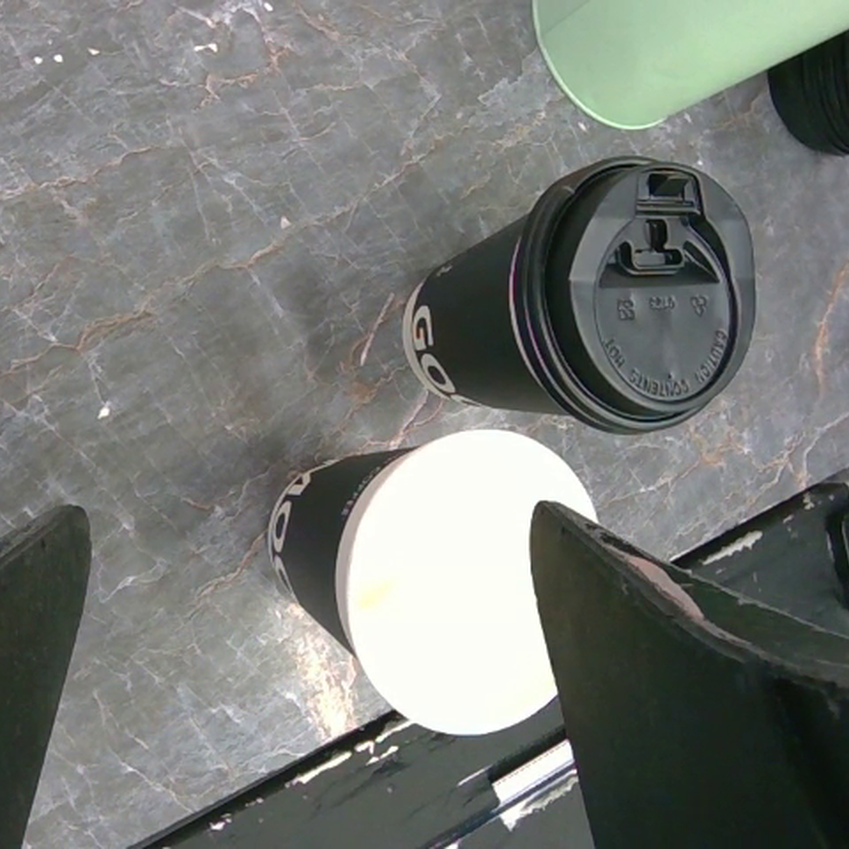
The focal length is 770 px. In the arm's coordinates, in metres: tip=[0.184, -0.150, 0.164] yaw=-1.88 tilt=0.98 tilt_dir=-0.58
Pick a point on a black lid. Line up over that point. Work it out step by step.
Black lid: pixel (644, 269)
Spot straight below the gripper: (160, 494)
Error right in the picture ≈ 0.128 m
Error up in the picture ≈ 0.070 m
Picture right, in the arm's axes = (cos(yaw), sin(yaw)) = (cos(-1.88), sin(-1.88)) = (-0.304, -0.953)
Picture up, in the arm's axes = (-sin(yaw), cos(yaw)) = (0.953, -0.304)
Move = error right × picture right + error up × picture up = 0.128 × (-0.304, -0.953) + 0.070 × (0.953, -0.304) = (0.028, -0.143) m
Target = tip + move = (0.184, -0.150) + (0.028, -0.143) = (0.212, -0.293) m
Distance to move = √(0.028² + (-0.143)²) = 0.146 m
Lined up to begin with (within 0.02 m)? 0.146 ≥ 0.02, so no
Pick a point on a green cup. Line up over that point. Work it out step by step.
Green cup: pixel (639, 53)
Spot straight below the gripper: (160, 494)
Error right in the picture ≈ 0.199 m
Error up in the picture ≈ 0.189 m
Picture right, in the arm's axes = (cos(yaw), sin(yaw)) = (cos(-1.88), sin(-1.88)) = (-0.304, -0.953)
Picture up, in the arm's axes = (-sin(yaw), cos(yaw)) = (0.953, -0.304)
Move = error right × picture right + error up × picture up = 0.199 × (-0.304, -0.953) + 0.189 × (0.953, -0.304) = (0.120, -0.247) m
Target = tip + move = (0.184, -0.150) + (0.120, -0.247) = (0.304, -0.397) m
Distance to move = √(0.120² + (-0.247)²) = 0.275 m
Lined up to begin with (within 0.02 m)? 0.275 ≥ 0.02, so no
